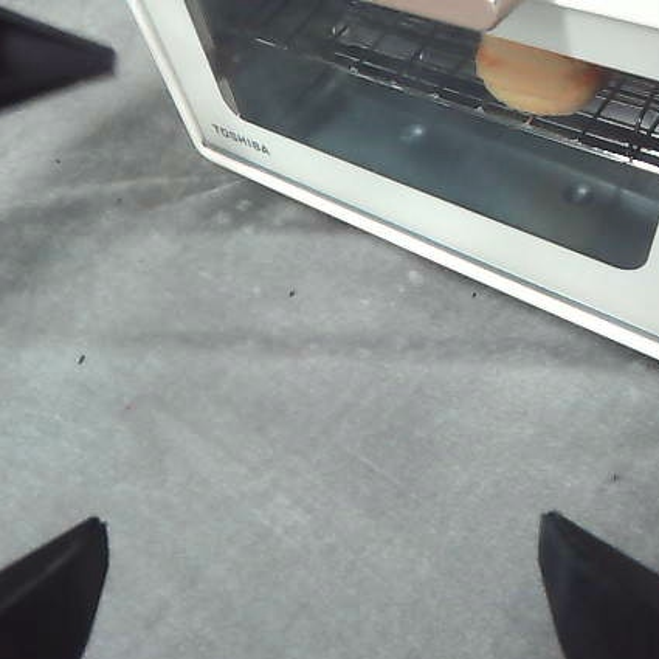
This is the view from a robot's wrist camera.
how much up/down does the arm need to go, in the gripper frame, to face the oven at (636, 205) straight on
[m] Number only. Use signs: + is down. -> -0.021
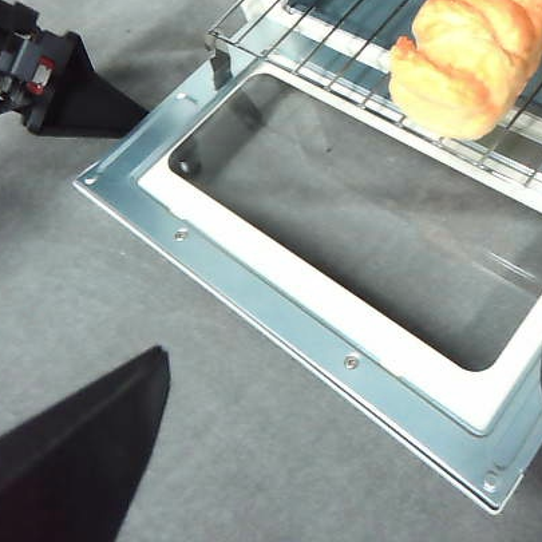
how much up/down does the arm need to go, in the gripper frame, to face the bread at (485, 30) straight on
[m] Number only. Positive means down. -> -0.054
